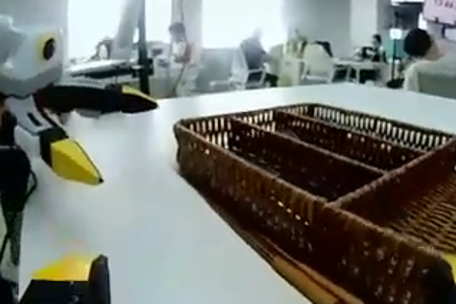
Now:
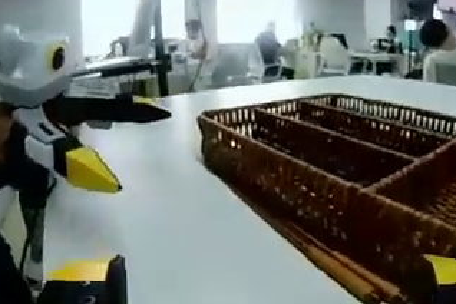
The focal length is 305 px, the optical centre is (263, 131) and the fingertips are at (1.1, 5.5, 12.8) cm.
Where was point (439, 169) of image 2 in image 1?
[409, 184]
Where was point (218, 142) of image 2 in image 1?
[193, 151]
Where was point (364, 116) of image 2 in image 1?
[340, 127]
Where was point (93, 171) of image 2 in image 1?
[77, 163]
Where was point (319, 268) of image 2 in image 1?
[285, 278]
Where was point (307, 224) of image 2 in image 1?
[275, 235]
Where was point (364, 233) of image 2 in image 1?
[330, 245]
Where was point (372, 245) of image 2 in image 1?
[338, 258]
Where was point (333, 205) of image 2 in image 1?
[300, 216]
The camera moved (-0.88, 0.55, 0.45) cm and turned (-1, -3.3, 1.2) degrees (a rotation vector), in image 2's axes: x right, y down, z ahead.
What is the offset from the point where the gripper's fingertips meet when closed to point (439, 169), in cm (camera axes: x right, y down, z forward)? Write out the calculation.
In image 1: (409, 184)
Lens distortion: too large to triangulate
Depth by eye ≈ 23.3 cm
Right of the camera ≈ 15.3 cm
Down from the camera ≈ 3.4 cm
Offset = (right, down, depth) − fingertips = (15.3, 3.4, 23.3) − (1.1, 5.5, 12.8) = (14.2, -2.1, 10.5) cm
Between the fingers? no
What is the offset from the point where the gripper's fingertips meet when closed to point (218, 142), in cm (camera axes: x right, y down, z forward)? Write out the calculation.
In image 1: (193, 151)
Lens distortion: small
With the camera's turn undone = (193, 151) rotated by (1, 3.3, -1.2) degrees = (212, 147)
Parallax in x = 212 − 218 = -6 px, too small to triangulate
Depth by eye ≈ 32.1 cm
Right of the camera = (x − centre x) × depth ÷ focal length = (218 − 263) × 32.1 ÷ 305 = -4.7 cm
Down from the camera = (y − centre y) × depth ÷ focal length = (142 − 131) × 32.1 ÷ 305 = 1.2 cm
Offset = (right, down, depth) − fingertips = (-4.7, 1.2, 32.1) − (1.1, 5.5, 12.8) = (-5.8, -4.3, 19.3) cm
Between the fingers? no
